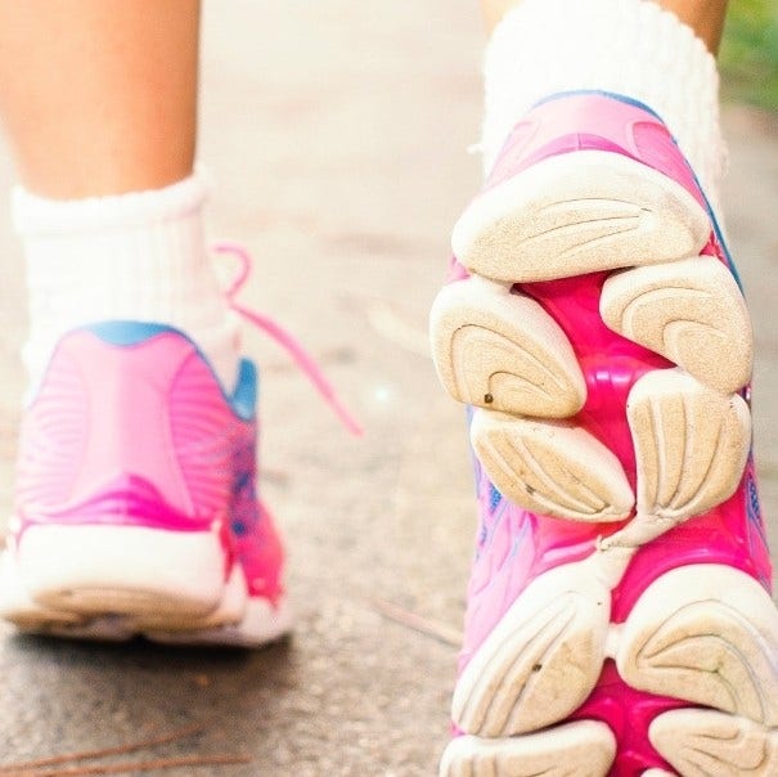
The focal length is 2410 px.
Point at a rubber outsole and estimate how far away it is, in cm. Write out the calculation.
Position in the image: (590, 481)
Endpoints: (580, 157), (647, 775)
Apparent span = sqrt((647 - 580)**2 + (775 - 157)**2) = 622 px
Physical span ~ 16.7 cm
Depth = focal length * physical span / apparent span = 2410 * 16.7 / 622 = 64.7 cm
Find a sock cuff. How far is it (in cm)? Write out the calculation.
Position in the image: (107, 209)
Endpoints: (14, 219), (207, 196)
Apparent span = sqrt((207 - 14)**2 + (219 - 196)**2) = 194 px
Physical span ~ 6.6 cm
Depth = focal length * physical span / apparent span = 2410 * 6.6 / 194 = 82.0 cm
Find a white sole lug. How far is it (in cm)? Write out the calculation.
Position in the image: (578, 220)
Endpoints: (452, 236), (701, 207)
Apparent span = sqrt((701 - 452)**2 + (236 - 207)**2) = 251 px
Physical span ~ 6.5 cm
Depth = focal length * physical span / apparent span = 2410 * 6.5 / 251 = 62.4 cm
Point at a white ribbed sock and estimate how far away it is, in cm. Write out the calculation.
Position in the image: (124, 269)
Endpoints: (23, 246), (219, 290)
Apparent span = sqrt((219 - 23)**2 + (290 - 246)**2) = 201 px
Physical span ~ 6.8 cm
Depth = focal length * physical span / apparent span = 2410 * 6.8 / 201 = 81.5 cm
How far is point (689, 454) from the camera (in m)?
0.642
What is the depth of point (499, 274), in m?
0.632
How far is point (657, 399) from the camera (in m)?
0.639
